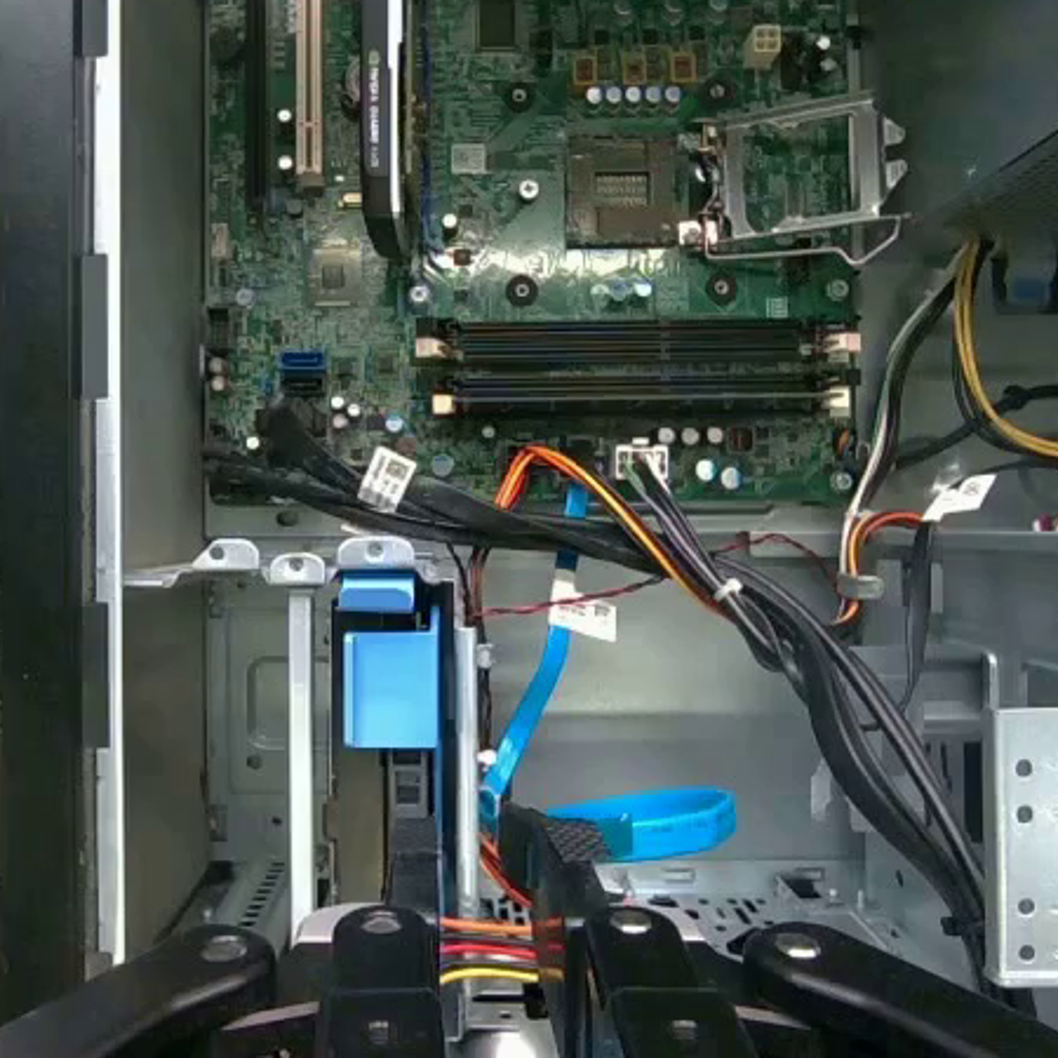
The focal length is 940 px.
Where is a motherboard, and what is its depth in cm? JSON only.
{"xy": [511, 222], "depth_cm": 35.4}
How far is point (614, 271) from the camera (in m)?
0.352
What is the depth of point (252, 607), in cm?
36.8
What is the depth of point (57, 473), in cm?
19.8
